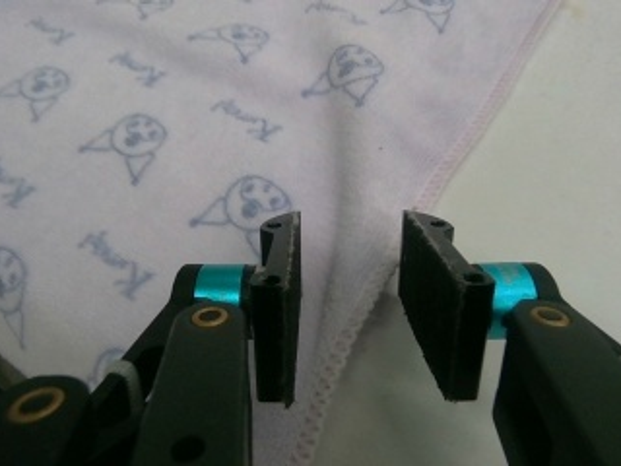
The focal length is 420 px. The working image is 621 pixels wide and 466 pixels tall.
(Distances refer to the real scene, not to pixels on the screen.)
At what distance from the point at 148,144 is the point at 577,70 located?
0.503 ft

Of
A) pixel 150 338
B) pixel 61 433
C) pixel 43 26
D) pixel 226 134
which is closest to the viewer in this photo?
pixel 61 433

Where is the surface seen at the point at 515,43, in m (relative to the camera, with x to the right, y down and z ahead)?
(0.077, -0.072, 0.159)

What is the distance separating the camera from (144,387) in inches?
2.63

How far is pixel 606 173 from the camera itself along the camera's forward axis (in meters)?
0.127

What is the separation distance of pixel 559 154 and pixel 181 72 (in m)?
0.139

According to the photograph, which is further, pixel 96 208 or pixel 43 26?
pixel 43 26

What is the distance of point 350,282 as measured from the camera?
10.4 centimetres

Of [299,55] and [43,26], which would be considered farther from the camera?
[43,26]

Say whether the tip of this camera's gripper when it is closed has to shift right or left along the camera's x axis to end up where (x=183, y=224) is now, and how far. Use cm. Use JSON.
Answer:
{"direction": "left", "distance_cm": 4.5}

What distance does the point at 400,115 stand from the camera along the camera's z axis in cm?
14.6

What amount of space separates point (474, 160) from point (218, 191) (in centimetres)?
8.1

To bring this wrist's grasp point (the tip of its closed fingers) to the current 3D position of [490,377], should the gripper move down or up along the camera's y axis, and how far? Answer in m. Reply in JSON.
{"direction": "down", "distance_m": 0.023}

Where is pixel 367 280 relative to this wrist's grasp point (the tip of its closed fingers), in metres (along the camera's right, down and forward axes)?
(0.006, 0.005, -0.011)

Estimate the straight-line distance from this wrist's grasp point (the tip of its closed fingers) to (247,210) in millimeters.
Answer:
32

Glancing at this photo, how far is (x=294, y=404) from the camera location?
9.0cm

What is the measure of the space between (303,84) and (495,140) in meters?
0.071

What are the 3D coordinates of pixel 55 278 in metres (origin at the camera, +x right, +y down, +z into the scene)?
(-0.071, 0.013, 0.117)

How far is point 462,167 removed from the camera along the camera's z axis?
13.2 cm

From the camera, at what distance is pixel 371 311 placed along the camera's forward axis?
9.9cm

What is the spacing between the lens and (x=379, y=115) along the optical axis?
145 mm

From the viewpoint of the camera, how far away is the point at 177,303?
7.7 cm

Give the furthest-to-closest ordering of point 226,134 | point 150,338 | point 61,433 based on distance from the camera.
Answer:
point 226,134 → point 150,338 → point 61,433

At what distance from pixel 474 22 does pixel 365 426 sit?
0.156 meters

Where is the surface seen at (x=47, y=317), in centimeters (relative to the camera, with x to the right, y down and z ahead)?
(-6.9, 2.2, 11.0)

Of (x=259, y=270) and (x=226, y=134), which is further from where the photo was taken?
(x=226, y=134)
